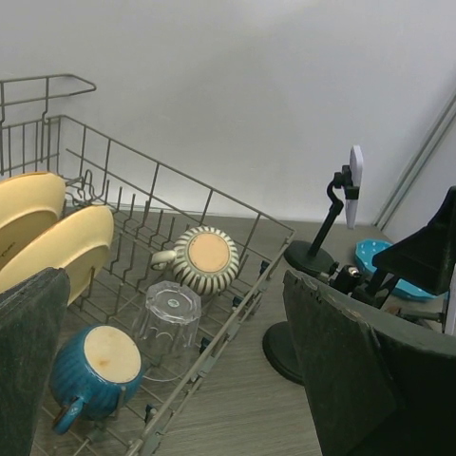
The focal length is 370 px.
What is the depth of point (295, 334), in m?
0.134
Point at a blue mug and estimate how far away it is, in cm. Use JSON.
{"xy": [97, 370], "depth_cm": 33.3}
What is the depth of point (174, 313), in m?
0.404
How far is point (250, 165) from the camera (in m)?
0.859
